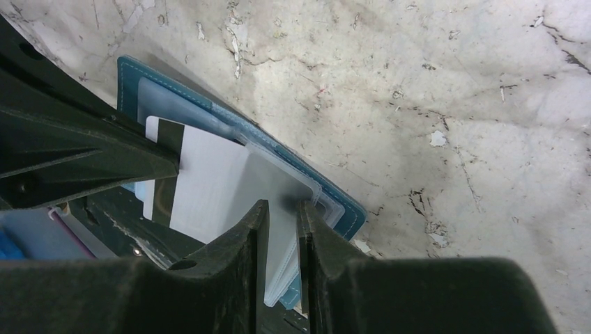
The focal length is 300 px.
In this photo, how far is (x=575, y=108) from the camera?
9.1cm

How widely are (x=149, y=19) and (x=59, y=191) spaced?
10.6 cm

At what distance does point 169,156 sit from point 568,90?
0.167 metres

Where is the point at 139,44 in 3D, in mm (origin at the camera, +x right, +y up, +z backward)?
(-98, 77, -184)

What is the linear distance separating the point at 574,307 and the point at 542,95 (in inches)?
3.26

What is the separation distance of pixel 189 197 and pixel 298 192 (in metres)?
0.072

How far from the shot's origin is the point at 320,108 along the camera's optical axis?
0.447ft

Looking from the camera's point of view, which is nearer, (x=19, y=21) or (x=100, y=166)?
(x=100, y=166)

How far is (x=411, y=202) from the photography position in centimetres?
13.1

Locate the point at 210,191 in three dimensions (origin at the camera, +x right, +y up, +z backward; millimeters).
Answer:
(-51, -13, -175)

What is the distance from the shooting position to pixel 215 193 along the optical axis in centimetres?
17.5

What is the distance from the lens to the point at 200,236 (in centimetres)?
19.5

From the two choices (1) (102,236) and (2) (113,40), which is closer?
(2) (113,40)

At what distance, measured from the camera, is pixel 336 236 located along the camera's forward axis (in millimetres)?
97

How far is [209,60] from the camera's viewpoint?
16.0 cm

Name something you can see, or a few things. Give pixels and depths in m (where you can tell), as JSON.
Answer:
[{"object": "clear pocket", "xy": [282, 188]}, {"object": "holder", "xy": [341, 209], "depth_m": 0.147}]

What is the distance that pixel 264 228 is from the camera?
0.406ft

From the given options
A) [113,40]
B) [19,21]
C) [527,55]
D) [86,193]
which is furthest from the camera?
[19,21]
